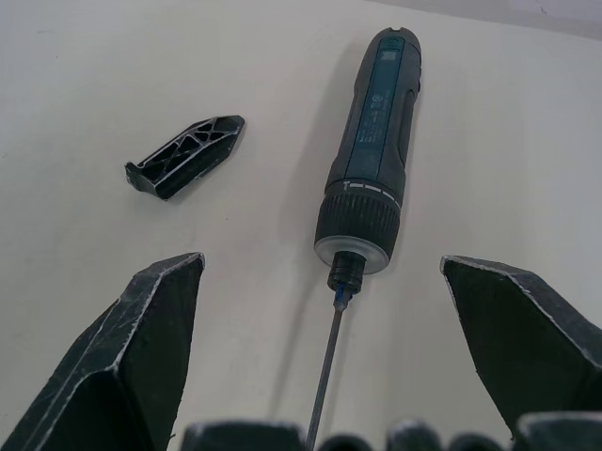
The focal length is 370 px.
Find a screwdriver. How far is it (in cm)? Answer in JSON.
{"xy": [358, 218], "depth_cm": 15.4}
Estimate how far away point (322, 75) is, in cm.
23.6
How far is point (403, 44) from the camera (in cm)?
22.2
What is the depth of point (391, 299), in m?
0.156
